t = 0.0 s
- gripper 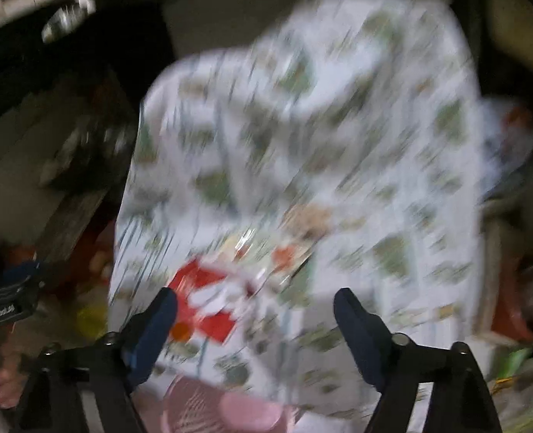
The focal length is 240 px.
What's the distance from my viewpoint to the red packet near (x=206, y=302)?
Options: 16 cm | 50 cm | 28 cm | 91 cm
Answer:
28 cm
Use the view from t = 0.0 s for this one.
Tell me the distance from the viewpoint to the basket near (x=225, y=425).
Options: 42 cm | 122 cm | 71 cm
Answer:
42 cm
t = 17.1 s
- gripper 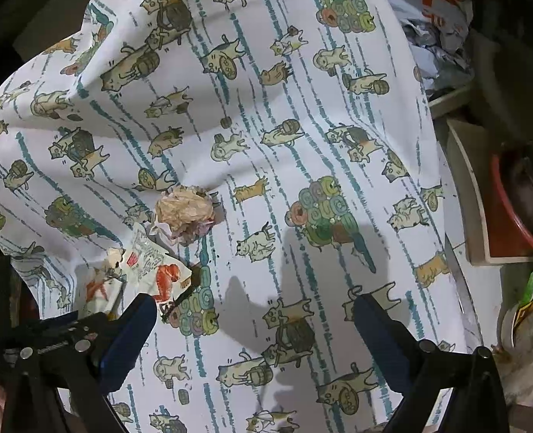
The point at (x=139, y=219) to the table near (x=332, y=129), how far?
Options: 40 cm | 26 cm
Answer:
26 cm
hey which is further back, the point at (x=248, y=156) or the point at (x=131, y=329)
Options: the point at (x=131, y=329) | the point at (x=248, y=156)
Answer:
the point at (x=248, y=156)
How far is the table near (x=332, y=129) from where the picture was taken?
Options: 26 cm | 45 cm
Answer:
26 cm
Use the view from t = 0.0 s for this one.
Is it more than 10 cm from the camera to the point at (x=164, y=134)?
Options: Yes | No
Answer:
Yes
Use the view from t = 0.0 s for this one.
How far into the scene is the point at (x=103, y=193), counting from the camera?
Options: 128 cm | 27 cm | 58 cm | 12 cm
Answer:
58 cm
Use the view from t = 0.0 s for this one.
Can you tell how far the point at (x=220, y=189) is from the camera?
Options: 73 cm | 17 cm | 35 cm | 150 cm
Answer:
35 cm
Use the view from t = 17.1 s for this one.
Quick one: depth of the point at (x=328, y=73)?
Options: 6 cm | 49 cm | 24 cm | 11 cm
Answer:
24 cm
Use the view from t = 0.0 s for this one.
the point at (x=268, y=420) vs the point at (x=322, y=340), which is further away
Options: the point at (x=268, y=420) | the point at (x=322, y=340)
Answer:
the point at (x=268, y=420)
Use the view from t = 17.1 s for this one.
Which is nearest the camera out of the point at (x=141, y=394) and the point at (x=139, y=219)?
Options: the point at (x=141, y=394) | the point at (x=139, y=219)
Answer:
the point at (x=141, y=394)
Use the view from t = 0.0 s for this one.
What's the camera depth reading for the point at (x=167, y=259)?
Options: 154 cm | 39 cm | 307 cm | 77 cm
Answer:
39 cm
